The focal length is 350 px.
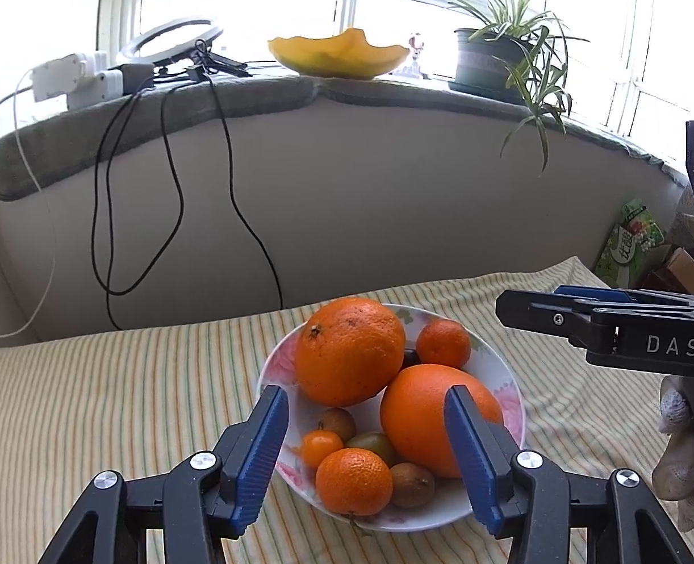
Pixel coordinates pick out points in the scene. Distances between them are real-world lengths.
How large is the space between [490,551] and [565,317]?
0.147 meters

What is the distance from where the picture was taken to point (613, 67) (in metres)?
1.155

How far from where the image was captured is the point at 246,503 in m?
0.068

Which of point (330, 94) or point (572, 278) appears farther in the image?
point (572, 278)

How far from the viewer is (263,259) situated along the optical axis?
0.450m

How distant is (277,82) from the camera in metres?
0.332

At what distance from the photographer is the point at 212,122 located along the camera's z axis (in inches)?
12.81

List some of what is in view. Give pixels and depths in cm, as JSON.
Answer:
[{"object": "white floral bowl", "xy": [455, 504], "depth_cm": 15.5}, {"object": "tiny orange fruit", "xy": [321, 447], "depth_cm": 16.8}, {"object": "yellow dish", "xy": [339, 53], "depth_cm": 32.9}, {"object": "potted plant", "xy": [493, 61], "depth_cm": 41.8}]

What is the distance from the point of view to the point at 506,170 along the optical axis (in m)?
0.482

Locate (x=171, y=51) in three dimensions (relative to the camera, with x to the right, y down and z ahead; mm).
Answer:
(-338, -440, 494)

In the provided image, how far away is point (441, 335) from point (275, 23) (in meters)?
1.113

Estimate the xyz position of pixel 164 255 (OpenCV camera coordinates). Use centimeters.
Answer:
(-22.8, -3.6, 39.3)

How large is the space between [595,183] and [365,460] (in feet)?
2.299

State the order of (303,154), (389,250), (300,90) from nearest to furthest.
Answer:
(300,90) → (303,154) → (389,250)

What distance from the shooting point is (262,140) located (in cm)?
35.9

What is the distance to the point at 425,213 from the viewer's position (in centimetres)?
48.7

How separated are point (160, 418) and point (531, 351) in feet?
1.053

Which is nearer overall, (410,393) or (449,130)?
(410,393)
